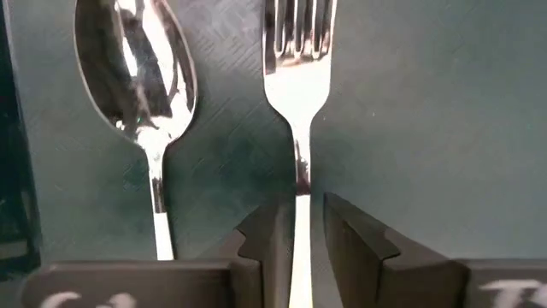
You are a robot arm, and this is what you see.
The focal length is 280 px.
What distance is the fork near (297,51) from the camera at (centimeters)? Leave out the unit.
10.4
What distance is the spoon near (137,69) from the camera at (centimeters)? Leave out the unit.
9.0
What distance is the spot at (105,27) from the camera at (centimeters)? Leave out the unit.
8.6
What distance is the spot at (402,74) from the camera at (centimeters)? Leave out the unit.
11.4
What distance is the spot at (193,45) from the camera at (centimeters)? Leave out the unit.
10.1
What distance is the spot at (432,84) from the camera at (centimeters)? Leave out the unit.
11.7
